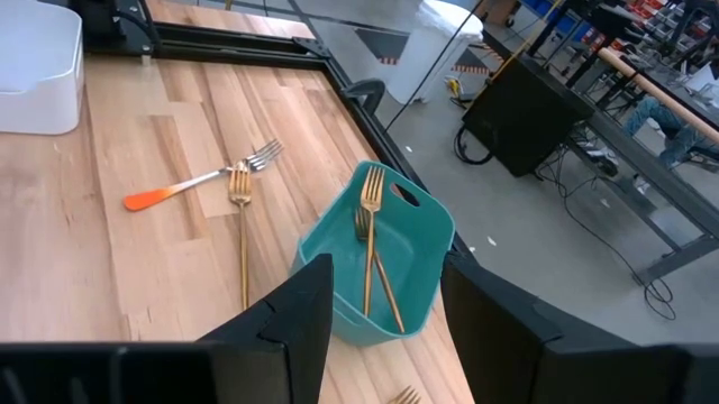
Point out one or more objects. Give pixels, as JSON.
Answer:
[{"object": "teal bin", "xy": [376, 264]}]

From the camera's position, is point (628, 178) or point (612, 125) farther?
point (628, 178)

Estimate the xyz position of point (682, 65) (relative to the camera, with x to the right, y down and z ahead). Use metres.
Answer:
(2.168, -0.926, 2.403)

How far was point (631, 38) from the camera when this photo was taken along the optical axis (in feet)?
8.321

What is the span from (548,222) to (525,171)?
0.371 metres

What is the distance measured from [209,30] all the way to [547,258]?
2090 mm

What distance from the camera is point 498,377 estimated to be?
0.244 feet

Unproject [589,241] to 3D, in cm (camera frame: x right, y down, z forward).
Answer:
(153.3, 24.6, 238.4)

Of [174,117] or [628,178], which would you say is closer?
[174,117]

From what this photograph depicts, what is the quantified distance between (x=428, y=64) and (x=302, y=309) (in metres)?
2.448

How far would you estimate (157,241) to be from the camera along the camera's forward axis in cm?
37.5

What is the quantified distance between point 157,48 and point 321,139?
0.916ft

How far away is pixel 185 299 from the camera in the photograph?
35.1 centimetres

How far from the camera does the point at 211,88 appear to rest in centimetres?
56.0

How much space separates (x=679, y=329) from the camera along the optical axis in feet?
7.119

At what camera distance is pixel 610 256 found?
7.777 feet

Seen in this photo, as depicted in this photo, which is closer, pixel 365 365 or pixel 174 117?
pixel 365 365

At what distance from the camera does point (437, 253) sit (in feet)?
1.457
